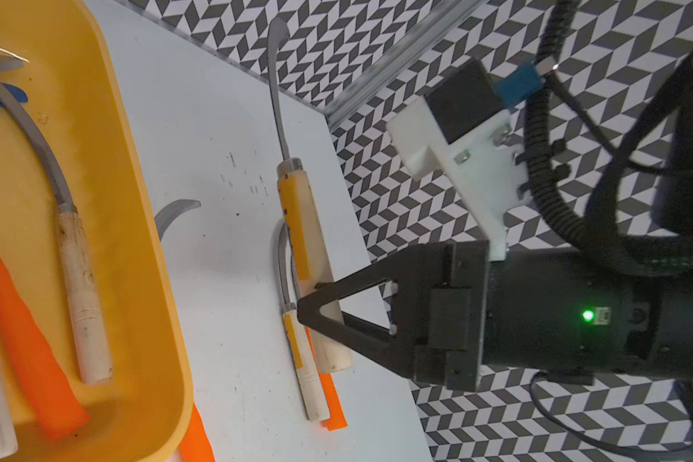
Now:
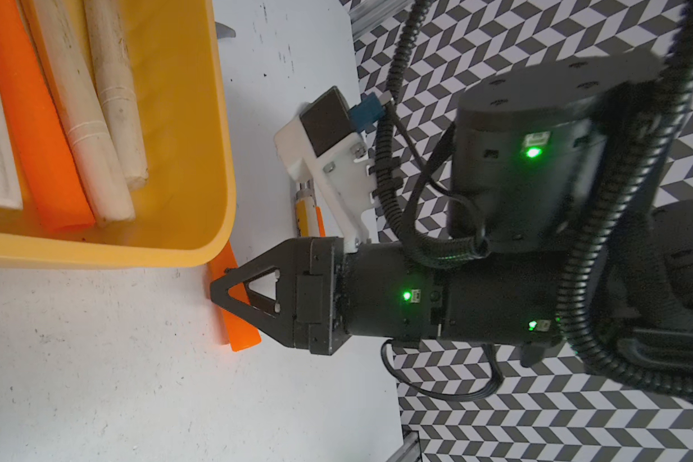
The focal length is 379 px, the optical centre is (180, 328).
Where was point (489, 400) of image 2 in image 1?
[538, 459]
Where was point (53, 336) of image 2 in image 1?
out of view
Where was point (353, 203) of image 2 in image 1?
moved
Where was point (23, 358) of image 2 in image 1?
out of view
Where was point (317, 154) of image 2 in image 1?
moved
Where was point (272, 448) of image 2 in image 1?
out of view
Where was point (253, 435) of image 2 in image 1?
out of view
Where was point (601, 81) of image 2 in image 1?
moved
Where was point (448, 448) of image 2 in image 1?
out of view
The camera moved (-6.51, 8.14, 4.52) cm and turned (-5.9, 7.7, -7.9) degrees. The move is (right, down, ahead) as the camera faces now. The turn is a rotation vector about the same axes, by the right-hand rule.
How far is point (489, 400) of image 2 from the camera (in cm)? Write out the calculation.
Match in image 1: (538, 459)
Lens distortion: small, but non-square pixels can throw off triangulation
Depth by eye ≈ 61.0 cm
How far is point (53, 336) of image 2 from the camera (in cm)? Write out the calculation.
Match in image 1: out of view, so can't triangulate
Depth by eye ≈ 20.6 cm
